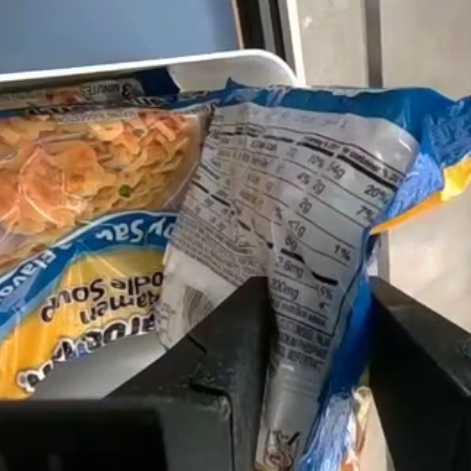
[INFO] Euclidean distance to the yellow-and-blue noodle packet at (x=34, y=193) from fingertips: 10.2 cm.
